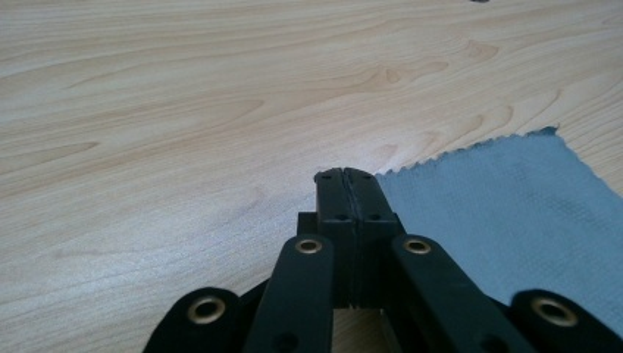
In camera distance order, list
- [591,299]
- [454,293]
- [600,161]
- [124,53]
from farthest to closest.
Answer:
[600,161] → [124,53] → [591,299] → [454,293]

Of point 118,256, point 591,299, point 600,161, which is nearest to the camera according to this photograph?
point 118,256

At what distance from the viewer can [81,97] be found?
0.189 meters

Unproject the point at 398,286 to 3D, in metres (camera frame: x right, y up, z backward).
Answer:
(0.019, -0.024, -0.069)

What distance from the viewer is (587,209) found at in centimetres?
21.0

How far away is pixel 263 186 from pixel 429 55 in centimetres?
19.0

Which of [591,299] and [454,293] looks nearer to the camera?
[454,293]

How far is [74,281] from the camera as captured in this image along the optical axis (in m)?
0.139

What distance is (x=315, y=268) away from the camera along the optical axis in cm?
6.6

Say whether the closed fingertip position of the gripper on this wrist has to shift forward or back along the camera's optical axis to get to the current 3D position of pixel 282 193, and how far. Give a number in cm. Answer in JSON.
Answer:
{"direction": "forward", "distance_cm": 6.6}

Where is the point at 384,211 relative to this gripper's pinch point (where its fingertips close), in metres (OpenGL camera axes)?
(0.010, -0.002, 0.027)

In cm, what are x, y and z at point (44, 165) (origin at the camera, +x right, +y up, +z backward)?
(-13.9, 0.6, -16.4)

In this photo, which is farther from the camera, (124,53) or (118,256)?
(124,53)

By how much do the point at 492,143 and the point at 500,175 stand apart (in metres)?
0.028

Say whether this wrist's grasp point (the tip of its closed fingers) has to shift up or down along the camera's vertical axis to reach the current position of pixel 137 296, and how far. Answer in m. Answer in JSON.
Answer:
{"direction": "down", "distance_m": 0.046}

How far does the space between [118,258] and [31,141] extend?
85 mm

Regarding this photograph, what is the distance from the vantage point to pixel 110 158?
0.172 m

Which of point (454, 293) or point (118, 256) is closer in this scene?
point (454, 293)

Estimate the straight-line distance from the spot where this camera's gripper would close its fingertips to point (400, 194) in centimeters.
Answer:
8.9

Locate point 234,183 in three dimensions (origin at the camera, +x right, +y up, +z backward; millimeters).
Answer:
(-43, -3, -177)

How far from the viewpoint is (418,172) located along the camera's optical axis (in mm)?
203

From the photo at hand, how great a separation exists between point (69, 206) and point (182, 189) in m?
0.053

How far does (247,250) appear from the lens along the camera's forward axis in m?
0.160

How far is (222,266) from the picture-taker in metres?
0.153

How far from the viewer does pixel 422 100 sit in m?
0.239

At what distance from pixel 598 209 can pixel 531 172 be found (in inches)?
1.89
